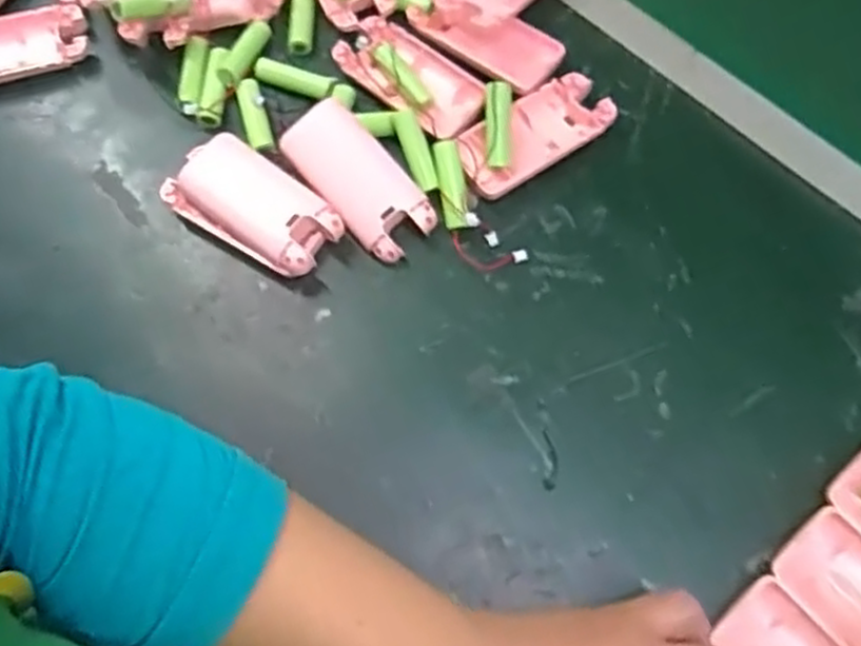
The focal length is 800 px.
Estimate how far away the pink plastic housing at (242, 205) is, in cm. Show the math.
Opposite edges: (180, 168), (316, 265)
Real size ≈ 9.4 cm
Size in the image = √((316 - 180)² + (265 - 168)²) = 167 px
Depth = focal length · real size / size in the image = 800 · 9.4 / 167 = 45.0 cm
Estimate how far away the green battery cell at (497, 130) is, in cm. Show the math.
Opposite edges: (499, 80), (497, 170)
Real size ≈ 5.1 cm
Size in the image = √((499 - 497)² + (170 - 80)²) = 90 px
Depth = focal length · real size / size in the image = 800 · 5.1 / 90 = 45.3 cm
